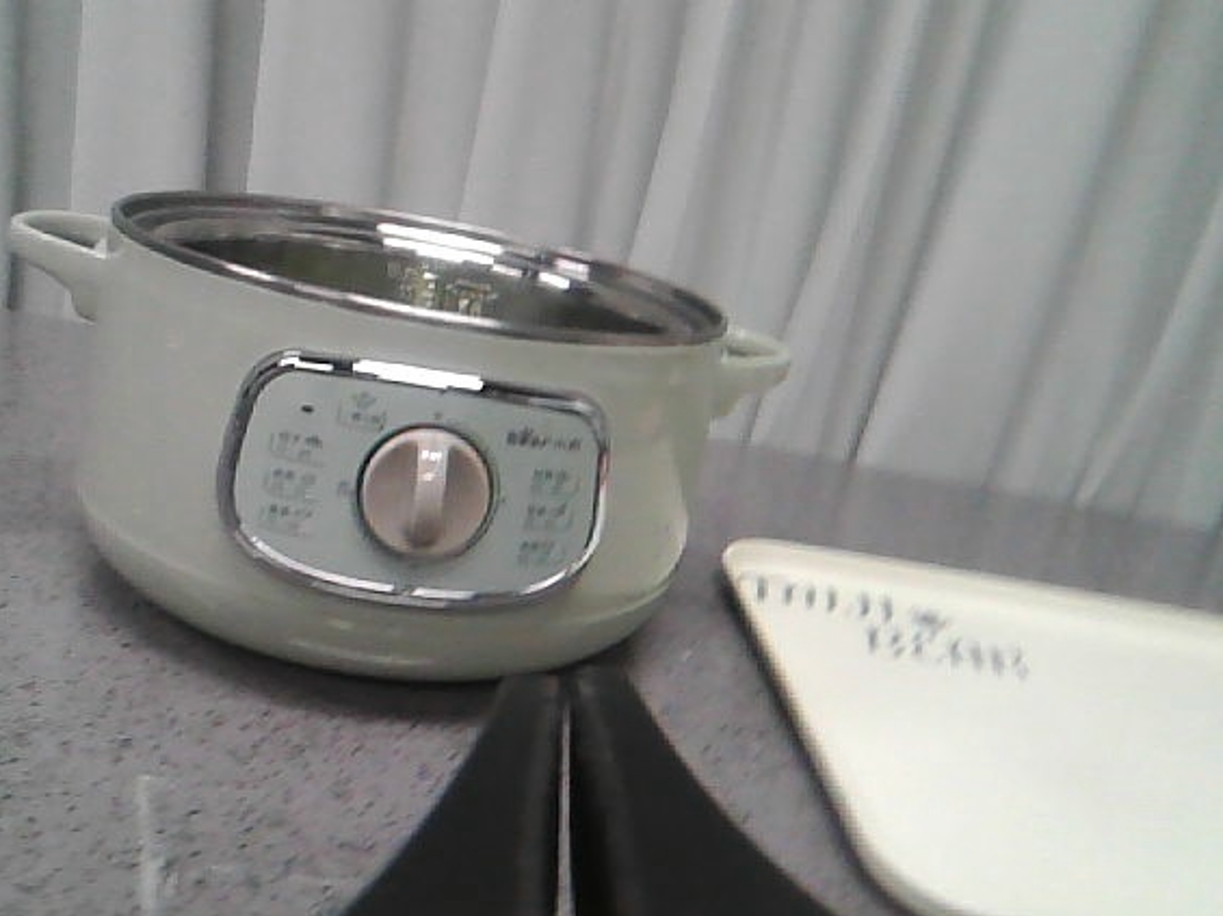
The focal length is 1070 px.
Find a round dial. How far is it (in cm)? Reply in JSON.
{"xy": [425, 481], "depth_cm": 30.9}
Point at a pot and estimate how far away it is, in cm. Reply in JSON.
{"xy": [392, 442], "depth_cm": 31.3}
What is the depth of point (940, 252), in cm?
76.4
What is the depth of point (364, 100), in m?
0.714
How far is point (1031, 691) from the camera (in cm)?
46.9
